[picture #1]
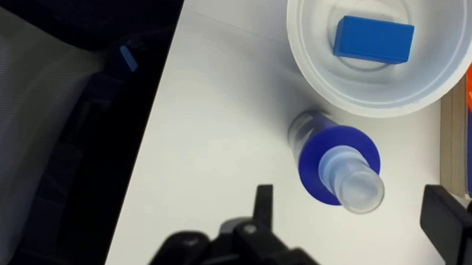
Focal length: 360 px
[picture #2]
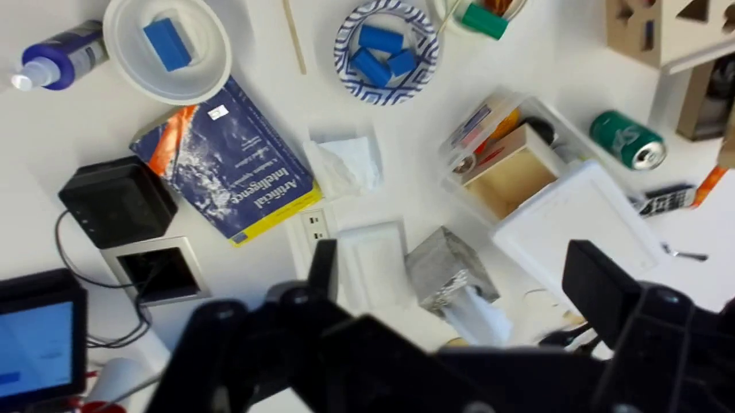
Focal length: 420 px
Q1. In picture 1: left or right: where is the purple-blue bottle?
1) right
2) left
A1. 1

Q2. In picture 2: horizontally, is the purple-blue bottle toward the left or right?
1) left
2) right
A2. 1

